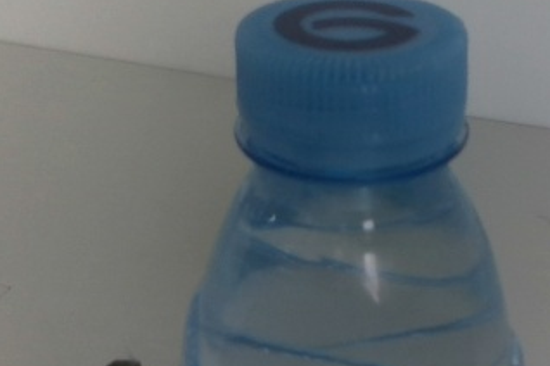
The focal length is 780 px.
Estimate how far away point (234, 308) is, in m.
0.313
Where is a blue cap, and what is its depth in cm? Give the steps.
Pixel: (374, 92)
Edge pixels: (237, 86), (466, 86)
Size in pixels = 466 - 237 = 229 px
Actual size ≈ 12.8 cm
Distance = focal length * actual size / size in pixels = 780 * 12.8 / 229 = 43.6 cm
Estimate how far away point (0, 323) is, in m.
0.300
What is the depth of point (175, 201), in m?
0.382
